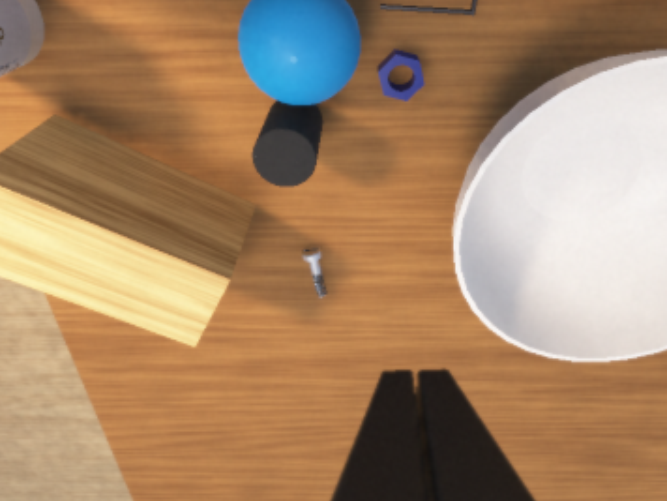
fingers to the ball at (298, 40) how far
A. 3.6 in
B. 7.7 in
B
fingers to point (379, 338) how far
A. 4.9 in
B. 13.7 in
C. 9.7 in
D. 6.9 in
B
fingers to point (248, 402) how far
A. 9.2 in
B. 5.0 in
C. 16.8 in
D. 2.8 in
C
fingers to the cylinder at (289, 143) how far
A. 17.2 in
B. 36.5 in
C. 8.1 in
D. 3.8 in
C
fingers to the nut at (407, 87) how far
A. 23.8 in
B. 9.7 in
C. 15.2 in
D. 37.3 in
B
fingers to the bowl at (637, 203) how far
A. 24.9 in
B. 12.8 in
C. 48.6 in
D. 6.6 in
B
